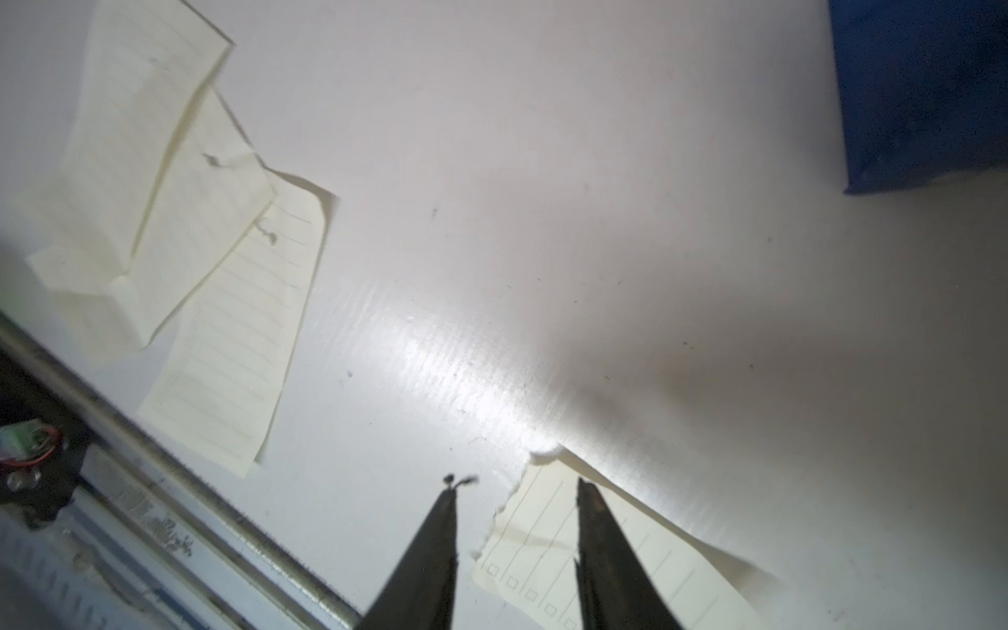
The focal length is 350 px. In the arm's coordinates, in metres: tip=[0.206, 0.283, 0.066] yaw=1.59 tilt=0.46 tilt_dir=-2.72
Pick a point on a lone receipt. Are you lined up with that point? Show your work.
Lone receipt: at (536, 550)
Where the gripper would land: (541, 427)
Gap right in the picture ≈ -0.002 m
Gap up in the picture ≈ -0.053 m
Picture right, in the arm's axes = (cos(yaw), sin(yaw)) = (cos(1.59), sin(1.59)) = (-0.019, 1.000)
Picture up, in the arm's axes = (-sin(yaw), cos(yaw)) = (-1.000, -0.019)
Move = gap right * picture right + gap up * picture up = -0.002 * (-0.019, 1.000) + (-0.053) * (-1.000, -0.019) = (0.053, -0.001) m
Target = tip + move = (0.206, 0.283) + (0.053, -0.001) = (0.259, 0.282) m
Length of the move = sqrt(0.053^2 + (-0.001)^2) = 0.053 m
Lined up (within 0.02 m)? 0.053 >= 0.02, so no
